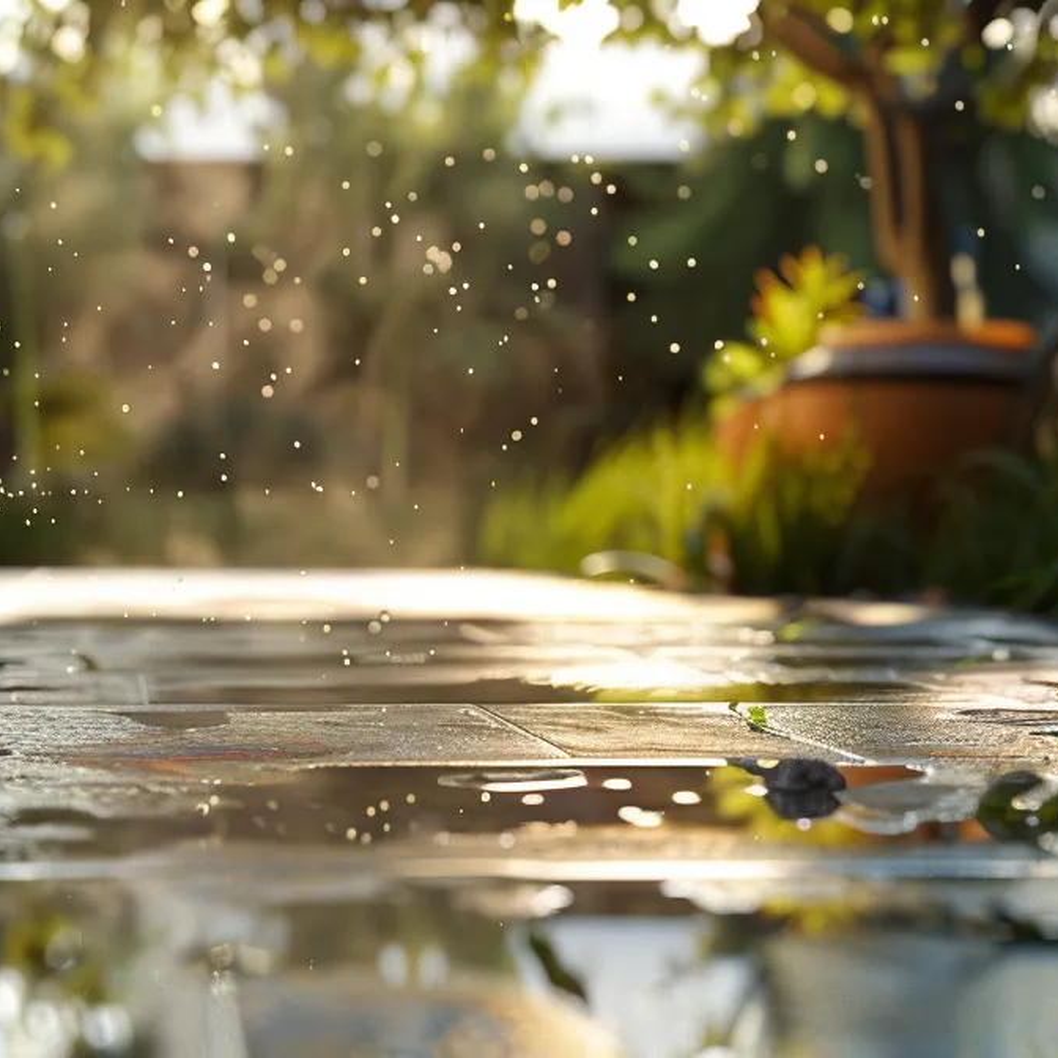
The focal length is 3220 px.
Q1. wondering how long the terracotta planter at pixel (893, 399) is
(A) 46 cm
(B) 113 cm
(C) 72 cm
A1. (A)

